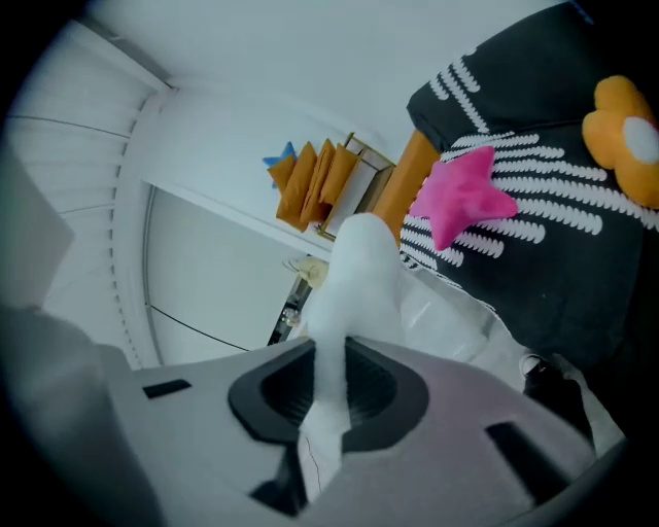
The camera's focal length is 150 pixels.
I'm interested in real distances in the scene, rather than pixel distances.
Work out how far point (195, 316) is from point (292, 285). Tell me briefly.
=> That's roughly 1.48 metres.
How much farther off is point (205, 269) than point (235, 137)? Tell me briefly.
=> It's 0.47 metres farther away.
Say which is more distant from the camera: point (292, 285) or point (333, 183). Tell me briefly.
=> The more distant is point (292, 285).
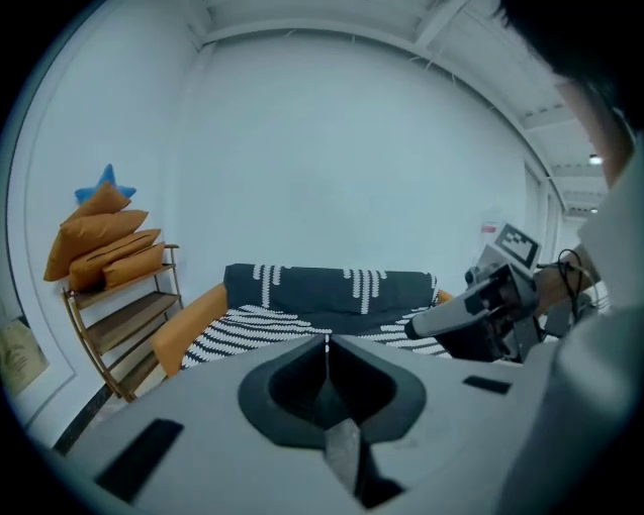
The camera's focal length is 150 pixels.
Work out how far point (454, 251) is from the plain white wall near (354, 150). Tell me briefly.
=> That's roughly 1.18 metres.
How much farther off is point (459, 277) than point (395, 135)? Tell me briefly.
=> It's 0.27 metres farther away.
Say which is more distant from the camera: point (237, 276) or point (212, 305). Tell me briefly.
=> The more distant is point (237, 276).
